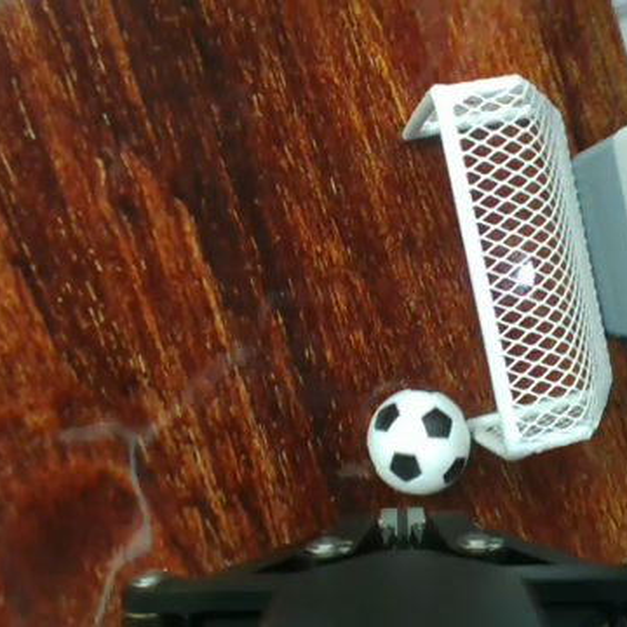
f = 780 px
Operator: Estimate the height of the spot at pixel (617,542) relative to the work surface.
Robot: 0.000 metres
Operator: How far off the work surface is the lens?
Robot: 0.284 metres
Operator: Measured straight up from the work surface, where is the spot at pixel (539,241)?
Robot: 0.016 metres
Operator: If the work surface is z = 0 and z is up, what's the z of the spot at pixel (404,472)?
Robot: 0.031 metres
